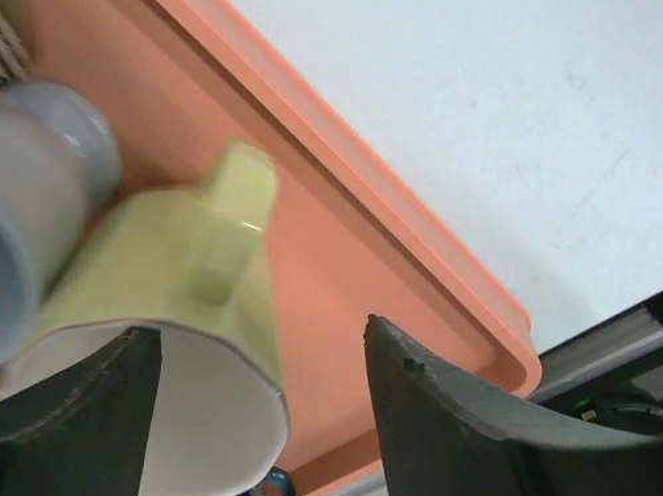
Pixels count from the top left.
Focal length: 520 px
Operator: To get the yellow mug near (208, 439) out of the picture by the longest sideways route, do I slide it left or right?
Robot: Right.
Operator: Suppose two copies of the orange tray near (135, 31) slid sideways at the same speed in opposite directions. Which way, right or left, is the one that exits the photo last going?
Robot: Right.
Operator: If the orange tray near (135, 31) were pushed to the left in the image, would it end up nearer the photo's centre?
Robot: No.
